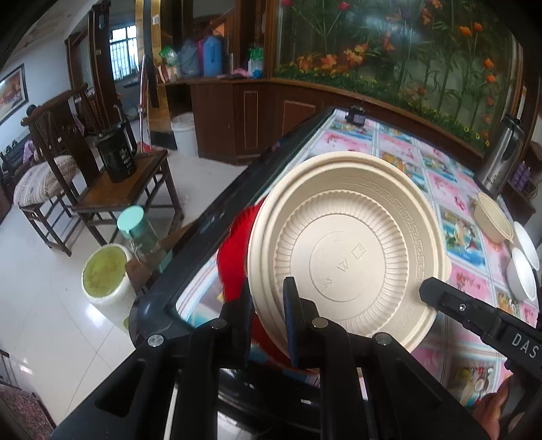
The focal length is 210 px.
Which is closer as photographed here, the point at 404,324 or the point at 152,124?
the point at 404,324

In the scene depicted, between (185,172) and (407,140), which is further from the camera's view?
(185,172)

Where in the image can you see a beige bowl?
[493,220]

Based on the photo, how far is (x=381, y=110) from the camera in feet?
3.343

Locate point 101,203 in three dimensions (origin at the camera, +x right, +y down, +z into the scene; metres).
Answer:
(-0.691, -0.104, 0.654)

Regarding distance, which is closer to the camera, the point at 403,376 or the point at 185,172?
the point at 403,376

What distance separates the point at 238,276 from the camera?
0.539 ft

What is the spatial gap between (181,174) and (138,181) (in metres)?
0.894

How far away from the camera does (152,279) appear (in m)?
0.207

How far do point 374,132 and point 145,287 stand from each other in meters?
0.668

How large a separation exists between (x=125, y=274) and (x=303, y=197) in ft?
2.287

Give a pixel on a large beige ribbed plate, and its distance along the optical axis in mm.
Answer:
(345, 250), 152 mm

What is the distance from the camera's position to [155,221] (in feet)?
3.965

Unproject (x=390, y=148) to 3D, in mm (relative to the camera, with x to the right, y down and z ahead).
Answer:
(328, -216, 462)

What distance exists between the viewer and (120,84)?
100.98 inches

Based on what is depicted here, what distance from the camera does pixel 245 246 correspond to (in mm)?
185

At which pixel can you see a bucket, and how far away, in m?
(104, 273), 0.584 m

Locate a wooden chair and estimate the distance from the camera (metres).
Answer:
[111, 193], 0.697 metres

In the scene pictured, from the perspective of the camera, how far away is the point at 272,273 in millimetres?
114

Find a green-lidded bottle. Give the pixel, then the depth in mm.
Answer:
(136, 230), 336 mm

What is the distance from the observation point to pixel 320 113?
0.588m

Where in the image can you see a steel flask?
(501, 148)

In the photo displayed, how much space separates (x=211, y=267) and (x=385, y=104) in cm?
139.2
